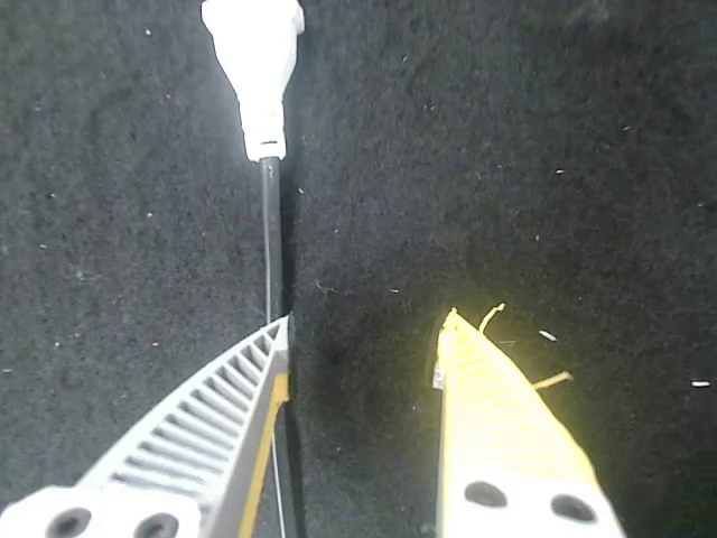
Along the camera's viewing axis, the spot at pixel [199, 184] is 13.8 centimeters out.
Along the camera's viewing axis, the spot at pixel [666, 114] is 13.2 centimeters out.
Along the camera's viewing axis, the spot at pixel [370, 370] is 13.5 centimeters out.
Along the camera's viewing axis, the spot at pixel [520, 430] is 8.8 centimeters out.
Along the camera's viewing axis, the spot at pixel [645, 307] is 12.9 centimeters out.
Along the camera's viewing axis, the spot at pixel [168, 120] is 13.9 centimeters out.
